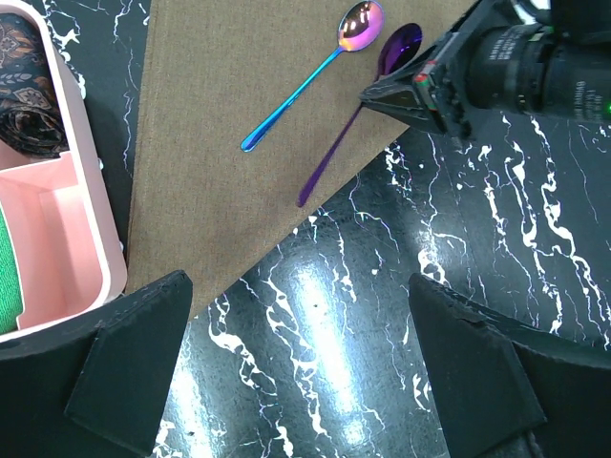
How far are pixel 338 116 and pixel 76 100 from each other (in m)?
0.237

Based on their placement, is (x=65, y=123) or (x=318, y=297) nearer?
(x=65, y=123)

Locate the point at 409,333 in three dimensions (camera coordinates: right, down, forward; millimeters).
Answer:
(104, 103, 378)

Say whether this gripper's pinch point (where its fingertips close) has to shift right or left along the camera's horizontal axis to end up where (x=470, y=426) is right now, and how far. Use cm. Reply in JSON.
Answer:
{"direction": "right", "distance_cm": 4.5}

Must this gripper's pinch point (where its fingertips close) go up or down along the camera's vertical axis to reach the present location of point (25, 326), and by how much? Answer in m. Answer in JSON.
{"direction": "down", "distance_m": 0.044}

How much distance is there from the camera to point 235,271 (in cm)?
34.5

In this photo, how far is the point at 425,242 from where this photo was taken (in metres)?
0.392

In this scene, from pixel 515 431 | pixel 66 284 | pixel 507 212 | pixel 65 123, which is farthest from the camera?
pixel 507 212

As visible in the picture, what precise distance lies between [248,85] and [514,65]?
23.8cm

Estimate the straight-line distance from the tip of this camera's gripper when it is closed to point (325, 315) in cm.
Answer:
22.4

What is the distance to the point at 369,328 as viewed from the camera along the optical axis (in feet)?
1.217

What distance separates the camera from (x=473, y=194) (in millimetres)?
409

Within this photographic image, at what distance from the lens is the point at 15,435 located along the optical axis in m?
0.060

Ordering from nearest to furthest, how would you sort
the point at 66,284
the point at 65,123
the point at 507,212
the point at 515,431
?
the point at 515,431, the point at 65,123, the point at 66,284, the point at 507,212

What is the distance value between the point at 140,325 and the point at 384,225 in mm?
313

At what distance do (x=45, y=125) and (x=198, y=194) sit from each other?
13.3cm

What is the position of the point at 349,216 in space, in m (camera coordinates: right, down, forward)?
(0.044, -0.017, 0.380)

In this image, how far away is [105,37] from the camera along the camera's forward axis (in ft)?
1.163

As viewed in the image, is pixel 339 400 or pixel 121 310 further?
pixel 339 400

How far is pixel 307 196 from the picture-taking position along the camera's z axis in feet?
1.186

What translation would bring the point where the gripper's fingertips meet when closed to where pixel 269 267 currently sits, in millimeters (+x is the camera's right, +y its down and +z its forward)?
(-34, 15, 210)

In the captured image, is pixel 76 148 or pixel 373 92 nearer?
pixel 76 148

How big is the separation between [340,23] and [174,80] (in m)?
0.186

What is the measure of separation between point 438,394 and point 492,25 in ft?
0.866

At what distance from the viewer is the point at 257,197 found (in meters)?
0.360

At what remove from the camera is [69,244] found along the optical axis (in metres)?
0.324

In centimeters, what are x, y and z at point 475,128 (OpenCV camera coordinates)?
(13.6, -8.4, 29.7)
